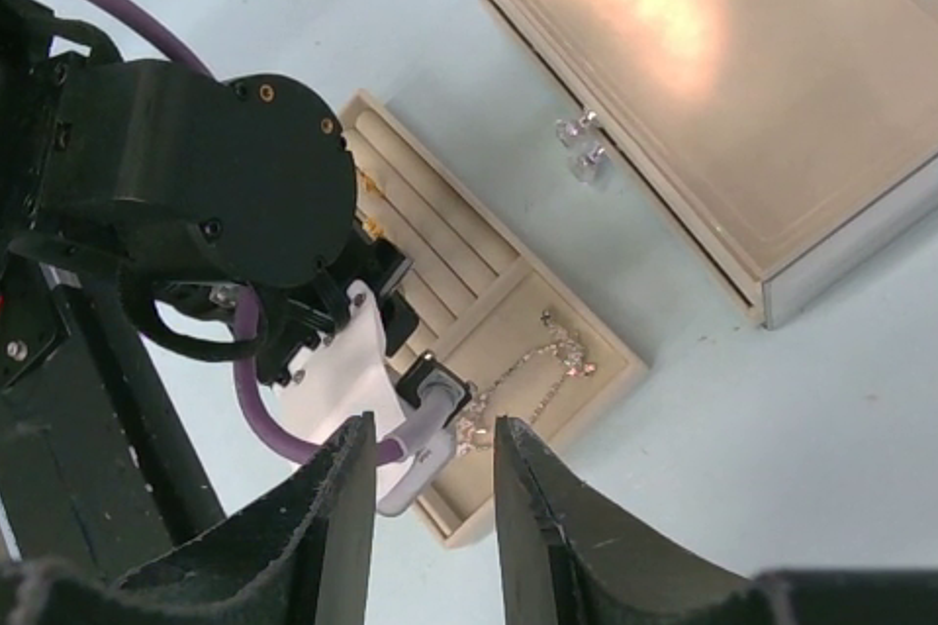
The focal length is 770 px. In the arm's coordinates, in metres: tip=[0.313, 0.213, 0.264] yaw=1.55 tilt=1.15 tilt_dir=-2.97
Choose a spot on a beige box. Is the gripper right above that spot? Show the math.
Beige box: pixel (480, 290)
Where the gripper would land: (634, 480)
Gap right in the image ≈ -0.072 m
Gap up in the image ≈ 0.101 m
Image right, in the arm's axes = (cos(yaw), sin(yaw)) = (cos(1.55), sin(1.55)) = (0.021, 1.000)
Image up, in the arm's axes = (-sin(yaw), cos(yaw)) = (-1.000, 0.021)
Move = gap right × image right + gap up × image up = -0.072 × (0.021, 1.000) + 0.101 × (-1.000, 0.021) = (-0.103, -0.070) m
Goal = tip + move = (0.313, 0.213) + (-0.103, -0.070) = (0.210, 0.143) m
Distance to move = √((-0.103)² + (-0.070)²) = 0.125 m
Lined up (within 0.02 m)? 0.125 ≥ 0.02, so no
